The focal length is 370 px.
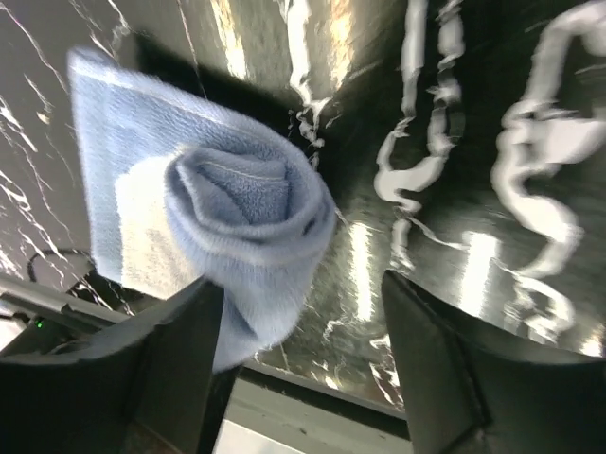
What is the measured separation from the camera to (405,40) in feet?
0.334

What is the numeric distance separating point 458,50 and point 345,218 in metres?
0.075

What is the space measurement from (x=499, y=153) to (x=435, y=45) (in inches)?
1.47

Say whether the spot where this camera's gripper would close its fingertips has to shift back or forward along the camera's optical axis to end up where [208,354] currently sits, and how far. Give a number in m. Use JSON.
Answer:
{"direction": "back", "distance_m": 0.023}

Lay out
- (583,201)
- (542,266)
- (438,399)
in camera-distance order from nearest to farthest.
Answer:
(438,399)
(583,201)
(542,266)

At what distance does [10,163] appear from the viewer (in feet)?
0.793

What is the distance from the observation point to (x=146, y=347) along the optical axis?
78 millimetres

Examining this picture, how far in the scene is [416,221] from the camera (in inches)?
5.53

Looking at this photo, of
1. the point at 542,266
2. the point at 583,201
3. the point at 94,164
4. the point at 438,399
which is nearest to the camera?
the point at 438,399

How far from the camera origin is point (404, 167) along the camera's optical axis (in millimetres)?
127

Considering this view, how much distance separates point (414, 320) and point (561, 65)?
0.249 ft

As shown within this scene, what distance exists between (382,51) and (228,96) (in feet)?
0.197

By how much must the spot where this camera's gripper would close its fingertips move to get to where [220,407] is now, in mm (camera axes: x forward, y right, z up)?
(18, -38, -61)

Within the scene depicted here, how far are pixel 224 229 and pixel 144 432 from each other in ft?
0.218

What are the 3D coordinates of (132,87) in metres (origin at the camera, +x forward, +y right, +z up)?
(0.133, -0.063, 0.052)

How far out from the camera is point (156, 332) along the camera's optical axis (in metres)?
0.085

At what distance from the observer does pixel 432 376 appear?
0.093m

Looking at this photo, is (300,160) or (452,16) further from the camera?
(300,160)

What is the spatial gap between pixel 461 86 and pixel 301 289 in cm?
8.7

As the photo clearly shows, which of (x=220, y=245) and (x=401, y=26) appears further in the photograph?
(x=220, y=245)

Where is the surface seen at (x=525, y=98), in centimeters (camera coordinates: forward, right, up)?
(9.9, 5.9, 3.6)

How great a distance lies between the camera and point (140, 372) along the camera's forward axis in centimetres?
7.5

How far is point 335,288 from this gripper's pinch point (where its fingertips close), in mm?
42

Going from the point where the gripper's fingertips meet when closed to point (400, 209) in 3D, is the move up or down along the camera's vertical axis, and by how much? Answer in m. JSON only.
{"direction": "up", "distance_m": 0.027}

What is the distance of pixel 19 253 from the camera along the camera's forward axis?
354 millimetres

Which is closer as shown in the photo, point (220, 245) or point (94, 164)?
point (220, 245)

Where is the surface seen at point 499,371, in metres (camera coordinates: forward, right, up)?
(0.061, 0.032, -0.023)
